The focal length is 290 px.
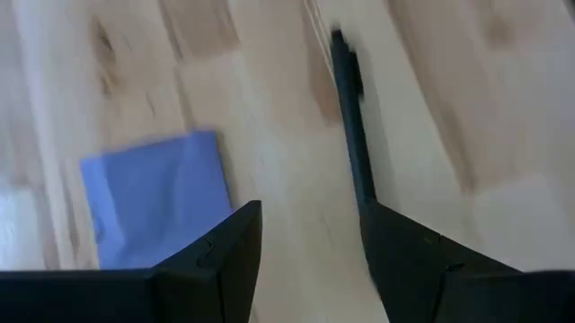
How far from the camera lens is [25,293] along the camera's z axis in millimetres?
35

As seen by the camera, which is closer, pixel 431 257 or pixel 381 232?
pixel 431 257

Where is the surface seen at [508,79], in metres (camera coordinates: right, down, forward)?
(0.123, -0.048, 0.162)

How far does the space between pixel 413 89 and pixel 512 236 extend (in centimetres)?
9.3

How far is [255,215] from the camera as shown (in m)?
0.090

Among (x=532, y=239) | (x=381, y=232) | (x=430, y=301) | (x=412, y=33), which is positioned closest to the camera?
(x=430, y=301)

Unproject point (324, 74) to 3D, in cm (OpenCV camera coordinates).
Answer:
(2.1, -5.2, 17.1)

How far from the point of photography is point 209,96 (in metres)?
0.174

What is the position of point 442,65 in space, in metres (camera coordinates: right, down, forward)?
(0.088, -0.056, 0.166)

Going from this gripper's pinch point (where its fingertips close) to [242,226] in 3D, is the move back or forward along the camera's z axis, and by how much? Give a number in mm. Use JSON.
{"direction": "back", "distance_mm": 29}

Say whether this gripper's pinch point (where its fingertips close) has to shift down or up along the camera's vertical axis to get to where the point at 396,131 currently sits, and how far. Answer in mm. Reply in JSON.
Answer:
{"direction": "up", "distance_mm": 37}

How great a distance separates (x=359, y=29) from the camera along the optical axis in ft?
0.569

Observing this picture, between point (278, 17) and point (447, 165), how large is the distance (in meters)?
0.132

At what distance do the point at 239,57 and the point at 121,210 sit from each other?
0.367 ft

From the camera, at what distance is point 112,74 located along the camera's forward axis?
18.1 cm

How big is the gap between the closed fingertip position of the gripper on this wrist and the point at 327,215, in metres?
0.050

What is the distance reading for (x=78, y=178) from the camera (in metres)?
0.172

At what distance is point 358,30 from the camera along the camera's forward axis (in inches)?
6.83

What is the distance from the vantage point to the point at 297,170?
0.535 feet

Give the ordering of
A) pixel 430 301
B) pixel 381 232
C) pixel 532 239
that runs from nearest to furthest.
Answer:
pixel 430 301, pixel 381 232, pixel 532 239

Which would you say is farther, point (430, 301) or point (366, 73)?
point (366, 73)

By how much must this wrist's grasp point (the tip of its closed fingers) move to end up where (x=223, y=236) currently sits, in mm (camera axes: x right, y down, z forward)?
(-27, -1, -35)

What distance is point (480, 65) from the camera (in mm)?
164

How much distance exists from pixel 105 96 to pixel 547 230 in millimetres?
261

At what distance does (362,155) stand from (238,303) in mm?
108

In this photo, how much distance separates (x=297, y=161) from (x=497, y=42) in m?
0.134
